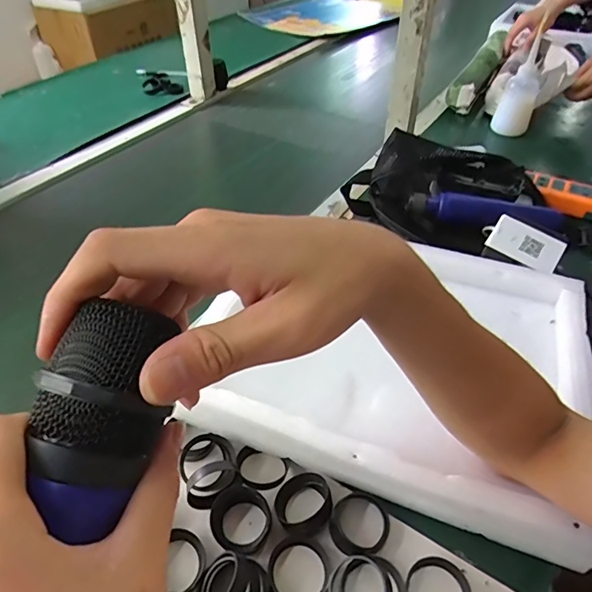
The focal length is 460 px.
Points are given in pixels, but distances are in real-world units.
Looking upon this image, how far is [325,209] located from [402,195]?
11.8 cm

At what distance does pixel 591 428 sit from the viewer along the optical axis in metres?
0.32

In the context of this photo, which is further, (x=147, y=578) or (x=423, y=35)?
(x=423, y=35)

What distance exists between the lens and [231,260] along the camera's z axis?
168mm

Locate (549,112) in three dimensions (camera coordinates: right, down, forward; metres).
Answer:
(0.512, -0.369, 0.921)

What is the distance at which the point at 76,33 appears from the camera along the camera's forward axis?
7.738 ft

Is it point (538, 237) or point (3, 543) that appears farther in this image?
point (538, 237)

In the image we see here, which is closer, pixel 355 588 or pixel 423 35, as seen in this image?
pixel 355 588

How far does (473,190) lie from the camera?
659mm

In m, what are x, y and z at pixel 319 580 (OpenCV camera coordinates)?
(0.017, 0.205, 0.328)

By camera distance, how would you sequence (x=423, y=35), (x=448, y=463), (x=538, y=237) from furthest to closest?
(x=423, y=35), (x=538, y=237), (x=448, y=463)

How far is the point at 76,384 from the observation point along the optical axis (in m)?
0.15

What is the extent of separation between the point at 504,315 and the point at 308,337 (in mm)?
405

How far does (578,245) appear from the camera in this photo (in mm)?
597

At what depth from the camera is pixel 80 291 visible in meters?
0.17

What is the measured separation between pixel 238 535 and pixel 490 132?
85.6 cm

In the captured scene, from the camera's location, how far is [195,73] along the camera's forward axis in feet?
3.17

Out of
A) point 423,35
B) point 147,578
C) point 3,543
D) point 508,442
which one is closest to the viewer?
point 3,543

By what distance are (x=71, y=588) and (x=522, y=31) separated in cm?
154.2

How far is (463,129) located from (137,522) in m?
0.96

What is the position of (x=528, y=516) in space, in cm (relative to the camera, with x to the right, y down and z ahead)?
(16.3, 15.5, 32.1)

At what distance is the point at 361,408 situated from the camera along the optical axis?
1.334 feet

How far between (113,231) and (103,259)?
0.036ft
